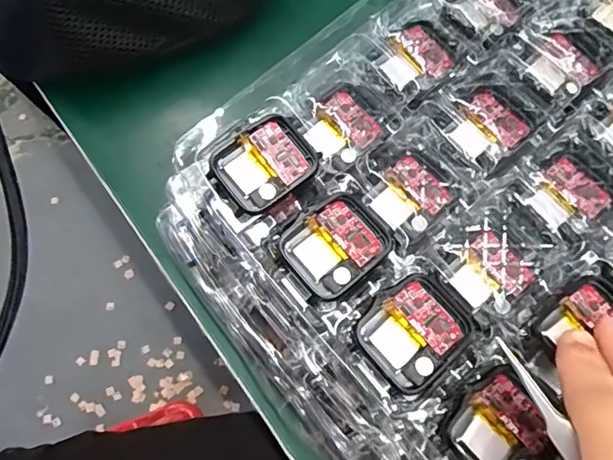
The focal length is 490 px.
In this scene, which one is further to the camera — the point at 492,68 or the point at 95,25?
the point at 95,25

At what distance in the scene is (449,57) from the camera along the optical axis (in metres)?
0.249

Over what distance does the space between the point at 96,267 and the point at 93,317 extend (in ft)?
0.337

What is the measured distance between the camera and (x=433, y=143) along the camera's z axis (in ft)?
0.779

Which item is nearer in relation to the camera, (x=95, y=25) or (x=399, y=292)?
(x=399, y=292)

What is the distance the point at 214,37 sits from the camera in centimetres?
33.6

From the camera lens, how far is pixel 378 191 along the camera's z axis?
0.767ft

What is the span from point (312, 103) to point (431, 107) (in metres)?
0.058

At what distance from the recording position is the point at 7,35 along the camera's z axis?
299 mm

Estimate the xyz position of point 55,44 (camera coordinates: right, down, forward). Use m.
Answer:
(-0.154, -0.114, 0.293)

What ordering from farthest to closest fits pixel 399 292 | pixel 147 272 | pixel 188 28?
pixel 147 272
pixel 188 28
pixel 399 292

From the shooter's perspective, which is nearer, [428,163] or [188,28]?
[428,163]

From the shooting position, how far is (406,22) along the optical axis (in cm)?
25.6

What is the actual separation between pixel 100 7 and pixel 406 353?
26.1cm

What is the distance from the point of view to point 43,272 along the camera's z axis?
977mm

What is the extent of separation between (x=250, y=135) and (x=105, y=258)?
2.884ft

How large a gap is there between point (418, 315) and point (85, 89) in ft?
0.858

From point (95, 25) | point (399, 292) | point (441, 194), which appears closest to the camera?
point (399, 292)

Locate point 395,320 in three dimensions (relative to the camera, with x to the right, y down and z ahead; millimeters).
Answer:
(37, 38, 207)

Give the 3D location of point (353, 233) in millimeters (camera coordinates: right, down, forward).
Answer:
(21, 1, 217)

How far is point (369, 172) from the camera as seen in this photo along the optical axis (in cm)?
23.2

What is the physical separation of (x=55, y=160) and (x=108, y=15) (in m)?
0.888

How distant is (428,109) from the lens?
242mm
